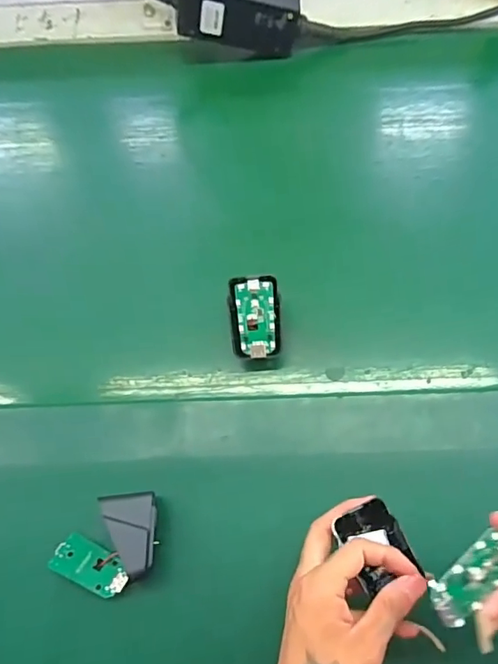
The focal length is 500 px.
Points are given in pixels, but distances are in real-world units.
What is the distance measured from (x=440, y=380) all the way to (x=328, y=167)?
0.380 meters

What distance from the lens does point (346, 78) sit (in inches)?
25.95

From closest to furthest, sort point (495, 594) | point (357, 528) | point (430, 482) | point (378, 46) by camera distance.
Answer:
point (495, 594) < point (357, 528) < point (430, 482) < point (378, 46)

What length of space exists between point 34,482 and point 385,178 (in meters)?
0.551

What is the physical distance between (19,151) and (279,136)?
29.8 centimetres

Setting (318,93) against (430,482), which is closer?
(430,482)

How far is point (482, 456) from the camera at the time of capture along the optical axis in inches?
15.28

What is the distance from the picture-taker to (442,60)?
630 millimetres

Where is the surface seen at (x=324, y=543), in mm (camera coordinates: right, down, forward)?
(52, 146, 321)

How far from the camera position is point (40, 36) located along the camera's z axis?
2.114 ft

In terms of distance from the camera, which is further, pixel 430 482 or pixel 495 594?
pixel 430 482

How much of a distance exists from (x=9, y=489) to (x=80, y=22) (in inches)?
19.63

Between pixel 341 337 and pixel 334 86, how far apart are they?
311 mm

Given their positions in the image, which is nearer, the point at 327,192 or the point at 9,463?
the point at 9,463

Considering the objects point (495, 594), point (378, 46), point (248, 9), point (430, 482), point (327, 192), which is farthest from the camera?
point (327, 192)

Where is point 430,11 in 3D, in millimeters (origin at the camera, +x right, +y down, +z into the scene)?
(200, -331, 588)

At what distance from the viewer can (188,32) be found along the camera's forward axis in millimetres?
570

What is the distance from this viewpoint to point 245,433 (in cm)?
41.5

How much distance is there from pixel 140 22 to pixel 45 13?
10.5 centimetres

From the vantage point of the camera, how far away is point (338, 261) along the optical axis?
0.732 metres

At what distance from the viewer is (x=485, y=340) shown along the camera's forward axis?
67.1 centimetres

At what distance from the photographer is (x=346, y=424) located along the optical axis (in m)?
0.408

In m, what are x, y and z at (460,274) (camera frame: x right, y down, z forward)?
(0.290, -0.073, 0.679)
